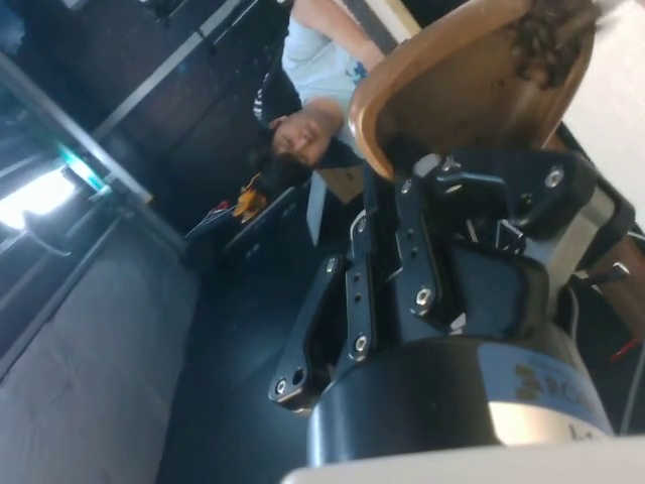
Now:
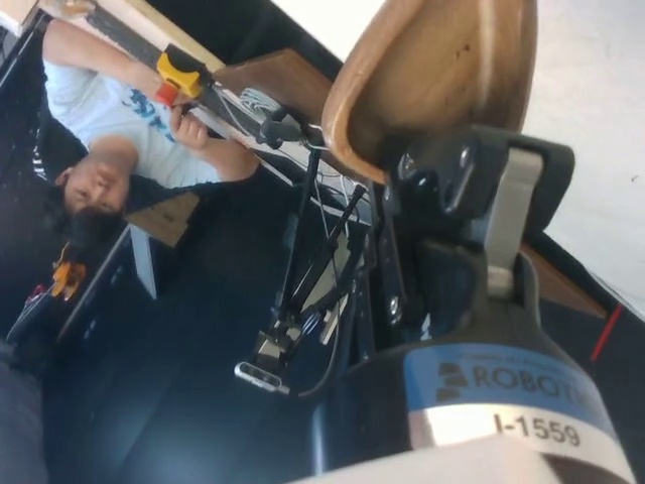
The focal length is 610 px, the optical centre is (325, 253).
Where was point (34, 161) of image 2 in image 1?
[256, 102]
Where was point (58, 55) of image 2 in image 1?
[304, 16]
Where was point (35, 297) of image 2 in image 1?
[218, 211]
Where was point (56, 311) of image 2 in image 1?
[231, 227]
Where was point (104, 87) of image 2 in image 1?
[334, 54]
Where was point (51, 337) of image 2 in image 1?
[219, 246]
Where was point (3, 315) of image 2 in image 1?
[187, 214]
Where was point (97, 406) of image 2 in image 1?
[239, 321]
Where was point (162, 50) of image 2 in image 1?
[397, 41]
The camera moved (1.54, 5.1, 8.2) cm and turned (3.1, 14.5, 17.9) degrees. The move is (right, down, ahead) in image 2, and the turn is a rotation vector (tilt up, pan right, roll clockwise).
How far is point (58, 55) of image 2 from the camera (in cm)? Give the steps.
In image 1: (304, 16)
Lens distortion: small
Without the rotation = (304, 16) rotated by (-3.1, -14.5, -17.9) degrees = (78, 84)
Disparity in y = 84 - 55 = 29 px
Pixels from centre = 84 - 253 = -169 px
Depth = (focal length · move down - pixels from centre · move ahead) / disparity = (610 · 5.1 - (-169) · 8.2) / 29 = (3111 - (-1385.8)) / 29 = 4496.8 / 29 = 155.1 cm
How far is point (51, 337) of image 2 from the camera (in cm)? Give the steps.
In image 1: (219, 246)
Lens distortion: small
Without the rotation = (219, 246) rotated by (-3.1, -14.5, -17.9) degrees = (60, 340)
Disparity in x = 60 - 51 = 9 px, too small to triangulate
Depth ≈ 501.0 cm
